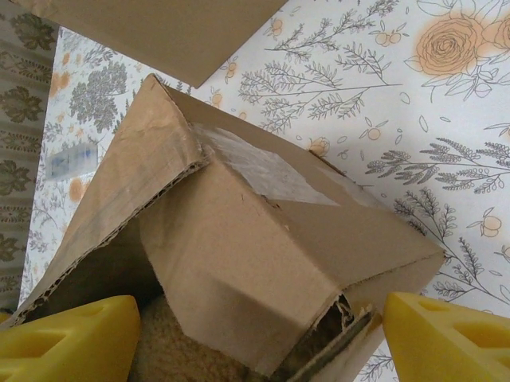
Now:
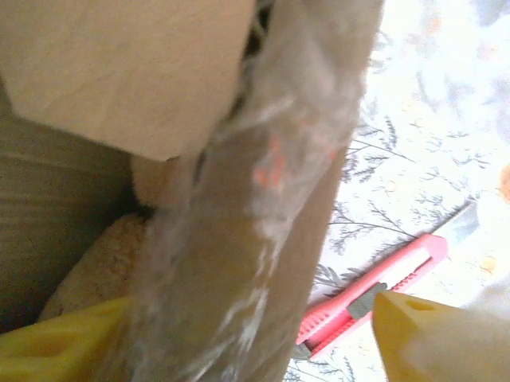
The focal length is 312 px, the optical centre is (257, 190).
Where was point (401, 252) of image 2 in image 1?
out of view
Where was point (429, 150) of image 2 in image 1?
out of view
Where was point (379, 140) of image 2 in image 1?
[453, 268]
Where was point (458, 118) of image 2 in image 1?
out of view
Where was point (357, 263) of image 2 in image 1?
out of view
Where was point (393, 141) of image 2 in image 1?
[472, 271]
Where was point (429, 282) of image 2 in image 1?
out of view
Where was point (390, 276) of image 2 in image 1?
out of view
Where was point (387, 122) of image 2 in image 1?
[464, 247]
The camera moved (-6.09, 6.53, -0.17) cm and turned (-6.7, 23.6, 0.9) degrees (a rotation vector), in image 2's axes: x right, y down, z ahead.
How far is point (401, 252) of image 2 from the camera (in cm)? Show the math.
Same point in image 1: out of view, so can't triangulate
Depth ~ 24.9 cm
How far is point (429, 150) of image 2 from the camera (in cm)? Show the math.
Same point in image 1: out of view, so can't triangulate
Depth ~ 24.4 cm
